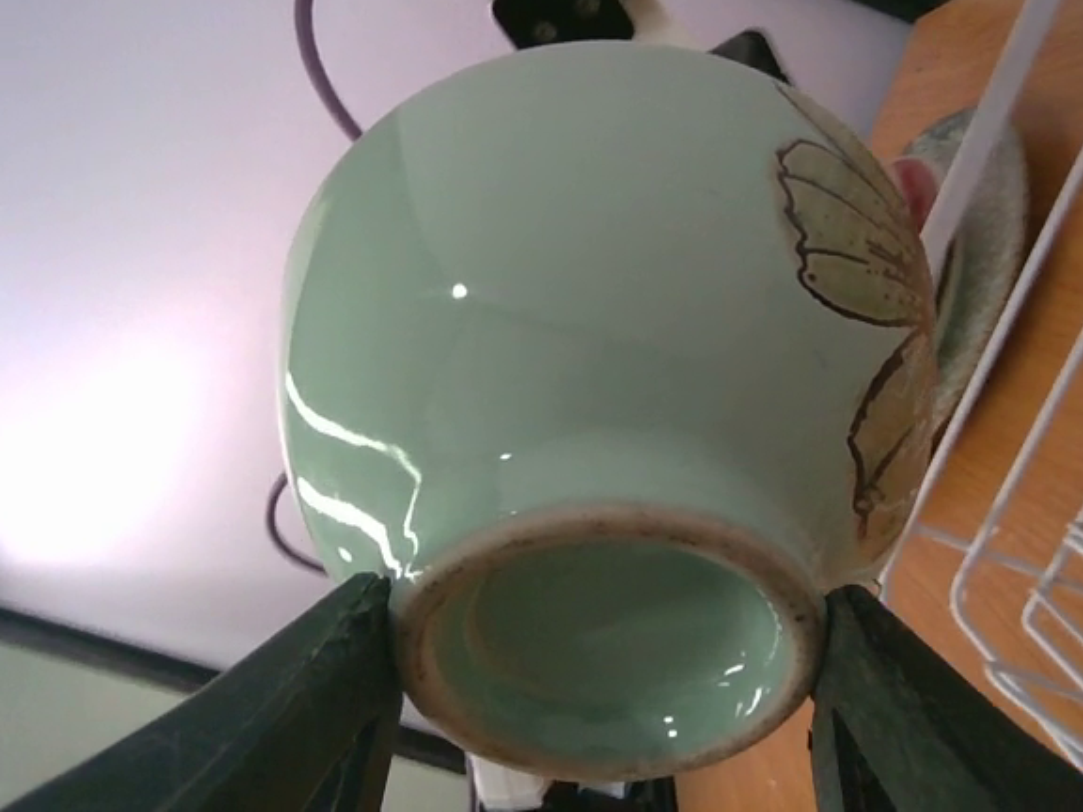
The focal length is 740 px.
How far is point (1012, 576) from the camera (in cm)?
32.0
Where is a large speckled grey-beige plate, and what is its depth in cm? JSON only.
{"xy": [991, 237], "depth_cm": 38.8}
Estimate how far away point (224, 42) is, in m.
0.742
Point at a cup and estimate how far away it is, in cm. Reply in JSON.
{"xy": [608, 371], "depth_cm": 8.0}
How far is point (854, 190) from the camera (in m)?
0.097
